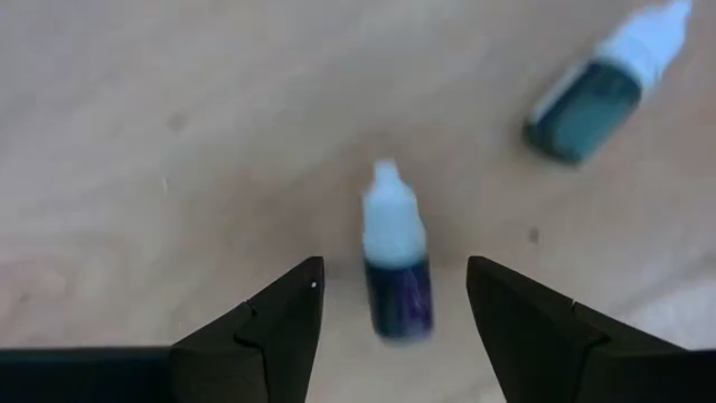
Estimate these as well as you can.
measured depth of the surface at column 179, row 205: 109 millimeters
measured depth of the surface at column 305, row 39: 99 millimeters
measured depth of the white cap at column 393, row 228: 101 millimeters
